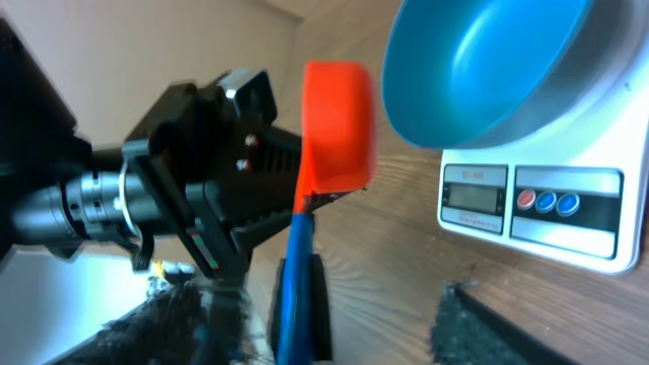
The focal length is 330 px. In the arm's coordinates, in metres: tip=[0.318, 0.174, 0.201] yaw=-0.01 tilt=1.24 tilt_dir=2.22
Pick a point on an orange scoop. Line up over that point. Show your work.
Orange scoop: pixel (339, 147)
Where the gripper would land: (645, 316)
Gap right in the image ≈ -0.011 m
Gap up in the image ≈ 0.060 m
Image right, in the arm's axes = (cos(yaw), sin(yaw)) = (cos(-0.01), sin(-0.01)) = (1.000, -0.010)
Image up, in the arm's axes = (-sin(yaw), cos(yaw)) = (0.010, 1.000)
Move = gap right × image right + gap up × image up = -0.011 × (1.000, -0.010) + 0.060 × (0.010, 1.000) = (-0.010, 0.060) m
Target = tip + move = (0.318, 0.174) + (-0.010, 0.060) = (0.308, 0.234) m
Distance to move = √((-0.010)² + 0.060²) = 0.061 m
Lined up to begin with (within 0.02 m)? 0.061 ≥ 0.02, so no
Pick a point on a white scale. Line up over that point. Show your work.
White scale: pixel (542, 194)
Where the gripper would land: (645, 316)
Gap right in the image ≈ -0.026 m
Gap up in the image ≈ 0.081 m
Image right, in the arm's axes = (cos(yaw), sin(yaw)) = (cos(-0.01), sin(-0.01)) = (1.000, -0.010)
Image up, in the arm's axes = (-sin(yaw), cos(yaw)) = (0.010, 1.000)
Move = gap right × image right + gap up × image up = -0.026 × (1.000, -0.010) + 0.081 × (0.010, 1.000) = (-0.025, 0.081) m
Target = tip + move = (0.318, 0.174) + (-0.025, 0.081) = (0.293, 0.255) m
Distance to move = √((-0.025)² + 0.081²) = 0.085 m
Lined up to begin with (within 0.02 m)? 0.085 ≥ 0.02, so no
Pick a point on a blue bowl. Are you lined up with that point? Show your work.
Blue bowl: pixel (477, 50)
Where the gripper would land: (645, 316)
Gap right in the image ≈ -0.033 m
Gap up in the image ≈ 0.211 m
Image right, in the arm's axes = (cos(yaw), sin(yaw)) = (cos(-0.01), sin(-0.01)) = (1.000, -0.010)
Image up, in the arm's axes = (-sin(yaw), cos(yaw)) = (0.010, 1.000)
Move = gap right × image right + gap up × image up = -0.033 × (1.000, -0.010) + 0.211 × (0.010, 1.000) = (-0.031, 0.211) m
Target = tip + move = (0.318, 0.174) + (-0.031, 0.211) = (0.287, 0.385) m
Distance to move = √((-0.031)² + 0.211²) = 0.213 m
Lined up (within 0.02 m)? 0.213 ≥ 0.02, so no
